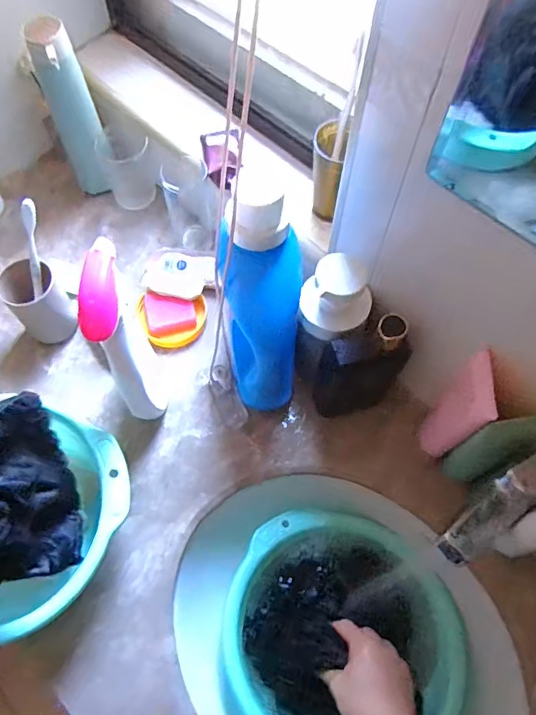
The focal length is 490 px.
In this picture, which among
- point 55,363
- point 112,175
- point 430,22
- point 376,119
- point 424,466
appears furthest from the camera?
point 112,175

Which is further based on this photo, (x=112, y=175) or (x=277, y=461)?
(x=112, y=175)

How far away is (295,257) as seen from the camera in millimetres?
508

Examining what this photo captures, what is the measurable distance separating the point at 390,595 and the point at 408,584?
27mm

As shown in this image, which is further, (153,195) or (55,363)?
(153,195)

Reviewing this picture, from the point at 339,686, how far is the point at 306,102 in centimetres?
67.6

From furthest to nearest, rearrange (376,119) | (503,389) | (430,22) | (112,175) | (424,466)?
(112,175) > (424,466) > (503,389) > (376,119) > (430,22)

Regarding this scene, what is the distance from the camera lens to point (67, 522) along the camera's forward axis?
19.55 inches

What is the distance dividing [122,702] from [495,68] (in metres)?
0.942

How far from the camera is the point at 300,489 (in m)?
0.718

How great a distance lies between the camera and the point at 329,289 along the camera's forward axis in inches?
20.17

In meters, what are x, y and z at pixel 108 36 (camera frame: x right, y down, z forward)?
(-0.262, -0.514, 0.840)

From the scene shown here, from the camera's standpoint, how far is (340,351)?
525 mm

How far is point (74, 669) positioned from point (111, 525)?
174mm

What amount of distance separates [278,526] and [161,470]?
171mm

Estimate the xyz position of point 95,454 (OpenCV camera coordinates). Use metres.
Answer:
(-0.195, 0.110, 0.534)

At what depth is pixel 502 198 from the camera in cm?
81.6

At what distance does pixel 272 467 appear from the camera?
604 mm

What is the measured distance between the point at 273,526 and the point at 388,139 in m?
0.454

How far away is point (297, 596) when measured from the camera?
61.5 cm

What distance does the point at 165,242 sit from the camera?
0.779m

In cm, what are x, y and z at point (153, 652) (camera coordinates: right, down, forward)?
(-12.6, 32.6, 50.4)

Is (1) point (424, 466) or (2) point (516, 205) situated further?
(2) point (516, 205)
